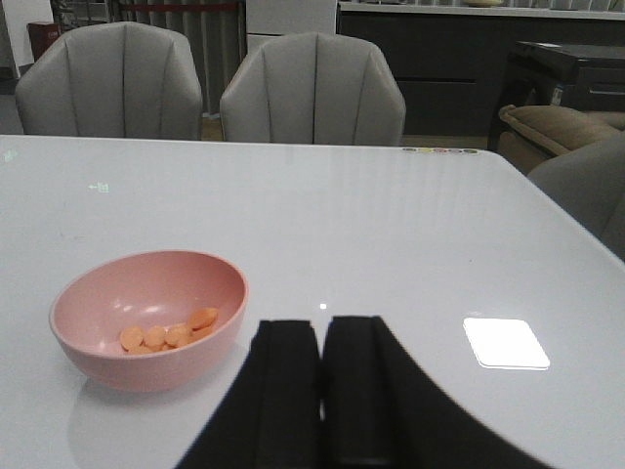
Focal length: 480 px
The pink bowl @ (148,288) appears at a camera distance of 40.1 cm.
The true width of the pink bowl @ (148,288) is 12.1 cm.
